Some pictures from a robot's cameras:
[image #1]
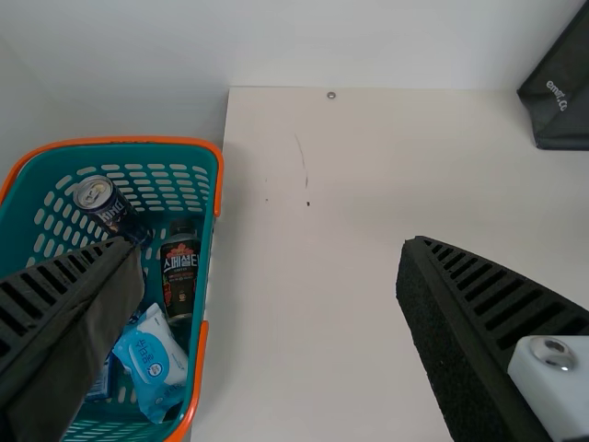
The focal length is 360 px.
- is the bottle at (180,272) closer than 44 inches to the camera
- Yes
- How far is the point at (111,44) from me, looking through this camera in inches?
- 21 inches
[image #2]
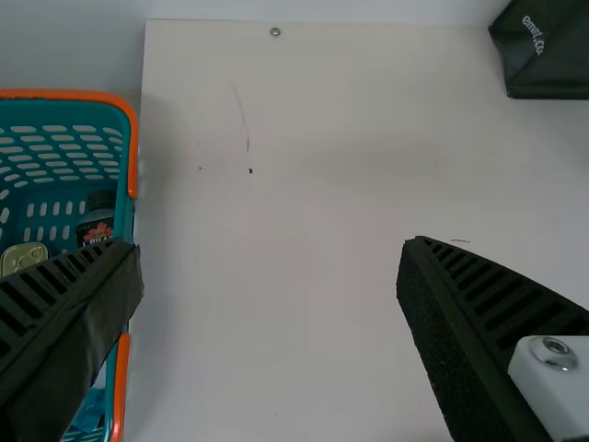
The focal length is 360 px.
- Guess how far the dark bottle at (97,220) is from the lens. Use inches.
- 18 inches
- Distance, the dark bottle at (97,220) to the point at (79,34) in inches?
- 10 inches
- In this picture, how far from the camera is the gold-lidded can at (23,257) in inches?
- 18 inches
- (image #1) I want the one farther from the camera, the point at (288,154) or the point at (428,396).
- The point at (288,154)
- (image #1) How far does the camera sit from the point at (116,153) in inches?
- 20 inches
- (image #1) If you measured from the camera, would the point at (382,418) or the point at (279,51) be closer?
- The point at (382,418)
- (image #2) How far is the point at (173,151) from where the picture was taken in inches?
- 16 inches
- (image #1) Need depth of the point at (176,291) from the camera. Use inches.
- 20 inches
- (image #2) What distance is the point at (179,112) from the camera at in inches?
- 17 inches
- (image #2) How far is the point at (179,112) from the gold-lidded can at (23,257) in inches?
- 11 inches
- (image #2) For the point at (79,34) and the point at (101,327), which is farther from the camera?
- The point at (79,34)
